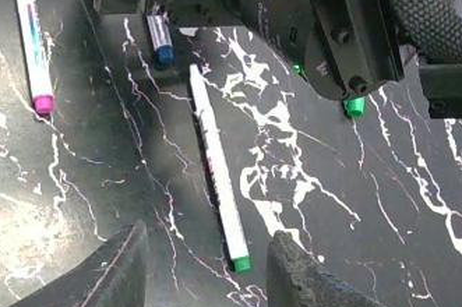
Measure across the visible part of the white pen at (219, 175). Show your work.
Physical span ~ 12.9 cm
Opposite edges: (191, 64), (243, 270)
Span in the image = sqrt((243 - 191)**2 + (270 - 64)**2) = 212 px
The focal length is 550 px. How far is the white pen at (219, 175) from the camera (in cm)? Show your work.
Distance from the camera = focal length * physical span / span in the image = 550 * 12.9 / 212 = 33.5 cm
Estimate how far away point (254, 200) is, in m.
0.337
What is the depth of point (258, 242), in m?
0.330
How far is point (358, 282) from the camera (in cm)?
35.2
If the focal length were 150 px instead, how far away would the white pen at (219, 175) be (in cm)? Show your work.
Distance from the camera = focal length * physical span / span in the image = 150 * 12.9 / 212 = 9.1 cm
